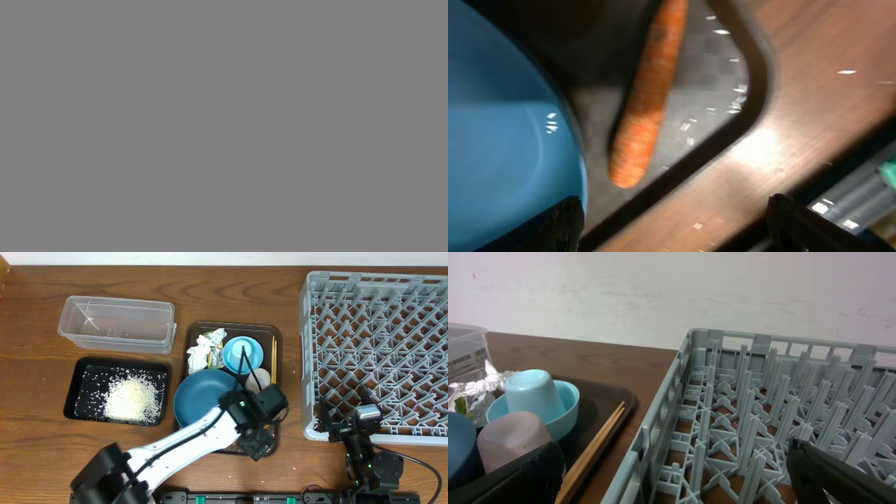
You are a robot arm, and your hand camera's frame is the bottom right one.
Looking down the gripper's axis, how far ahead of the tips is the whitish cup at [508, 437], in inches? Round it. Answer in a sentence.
Projected onto the approach axis, the distance from the fingertips to the whitish cup at [508, 437] comes to 4 in.
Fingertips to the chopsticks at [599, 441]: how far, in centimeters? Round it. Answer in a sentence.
The Euclidean distance from the gripper fingertips to the chopsticks at [599, 441] is 24 cm.
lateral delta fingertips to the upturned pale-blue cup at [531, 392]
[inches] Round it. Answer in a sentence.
The side-to-side move that centers the gripper on the upturned pale-blue cup at [531, 392] is 7 in to the left.
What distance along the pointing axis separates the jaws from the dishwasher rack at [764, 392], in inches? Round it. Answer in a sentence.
To be level with the dishwasher rack at [764, 392], the gripper must still advance 13 in.
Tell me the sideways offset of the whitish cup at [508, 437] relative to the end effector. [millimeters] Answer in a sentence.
For the fingers to line up with the whitish cup at [508, 437], the hand should shift 153 mm to the left.
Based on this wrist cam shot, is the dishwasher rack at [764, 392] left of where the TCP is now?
No.
